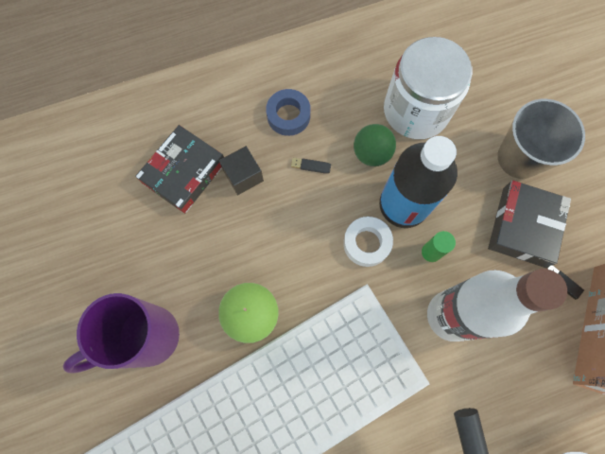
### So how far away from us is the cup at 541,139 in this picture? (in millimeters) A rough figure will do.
624 mm.

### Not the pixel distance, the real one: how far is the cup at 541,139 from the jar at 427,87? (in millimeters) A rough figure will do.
185 mm.

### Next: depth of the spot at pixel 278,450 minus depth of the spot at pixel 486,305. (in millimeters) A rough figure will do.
108 mm.

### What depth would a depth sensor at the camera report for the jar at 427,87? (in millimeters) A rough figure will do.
548 mm.

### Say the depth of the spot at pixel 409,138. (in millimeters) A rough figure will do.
642 mm.

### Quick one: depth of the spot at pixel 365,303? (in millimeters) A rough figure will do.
570 mm.

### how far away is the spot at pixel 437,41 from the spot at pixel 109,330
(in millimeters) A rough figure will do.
488 mm.

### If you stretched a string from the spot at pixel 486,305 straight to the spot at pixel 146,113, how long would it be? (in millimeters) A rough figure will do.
479 mm.

